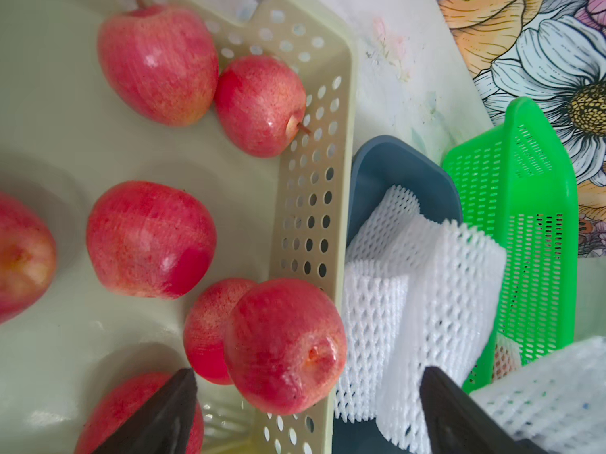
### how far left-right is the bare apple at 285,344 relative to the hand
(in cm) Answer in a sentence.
With respect to the gripper tips, the lateral displacement of the bare apple at 285,344 is 1.2 centimetres left.

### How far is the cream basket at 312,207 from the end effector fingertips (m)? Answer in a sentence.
The cream basket at 312,207 lies roughly 0.116 metres from the fingertips.

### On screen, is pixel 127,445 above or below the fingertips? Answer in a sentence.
In the 2D image, pixel 127,445 is below the fingertips.

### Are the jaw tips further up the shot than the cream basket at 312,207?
No.

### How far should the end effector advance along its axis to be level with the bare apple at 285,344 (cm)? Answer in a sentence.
The gripper's remaining advance to be level with the bare apple at 285,344 is 2.1 centimetres.

